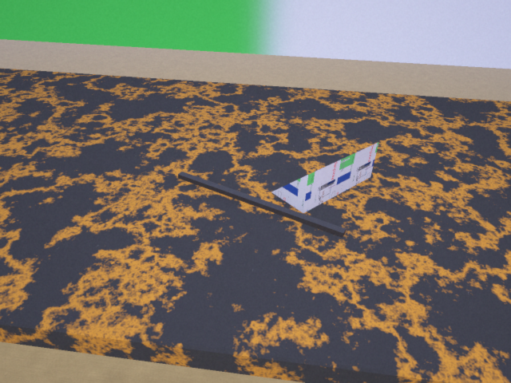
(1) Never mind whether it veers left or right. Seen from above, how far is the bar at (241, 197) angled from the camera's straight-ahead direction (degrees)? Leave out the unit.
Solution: 61
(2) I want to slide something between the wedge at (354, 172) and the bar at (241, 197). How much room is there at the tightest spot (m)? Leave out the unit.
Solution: 0.01
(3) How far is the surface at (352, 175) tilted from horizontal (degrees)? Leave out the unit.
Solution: 90
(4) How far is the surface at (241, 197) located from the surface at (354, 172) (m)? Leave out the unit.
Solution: 0.15
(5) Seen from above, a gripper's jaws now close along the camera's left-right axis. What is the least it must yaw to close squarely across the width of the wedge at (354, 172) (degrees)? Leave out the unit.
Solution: 49
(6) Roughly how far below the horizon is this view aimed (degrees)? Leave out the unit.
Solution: 34
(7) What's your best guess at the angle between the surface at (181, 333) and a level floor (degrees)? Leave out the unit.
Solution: 0
